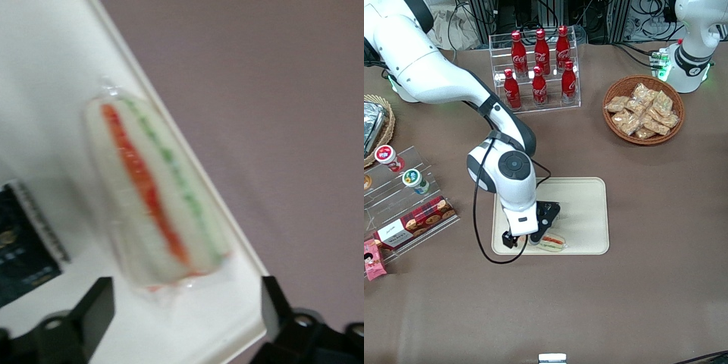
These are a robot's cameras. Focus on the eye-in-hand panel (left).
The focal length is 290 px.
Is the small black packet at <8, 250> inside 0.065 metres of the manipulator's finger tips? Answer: No.
